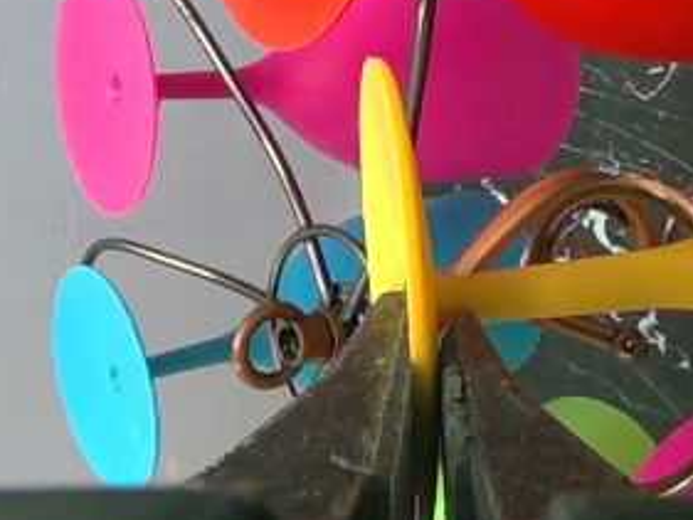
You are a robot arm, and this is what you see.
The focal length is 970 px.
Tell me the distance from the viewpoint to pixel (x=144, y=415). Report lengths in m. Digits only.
0.302
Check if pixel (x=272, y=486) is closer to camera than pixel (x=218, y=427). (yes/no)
yes
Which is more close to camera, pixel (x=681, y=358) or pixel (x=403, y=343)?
pixel (x=403, y=343)
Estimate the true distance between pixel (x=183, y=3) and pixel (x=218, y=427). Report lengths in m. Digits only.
0.522
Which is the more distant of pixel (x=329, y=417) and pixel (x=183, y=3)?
pixel (x=183, y=3)
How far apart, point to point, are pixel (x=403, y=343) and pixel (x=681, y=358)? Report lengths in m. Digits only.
0.456
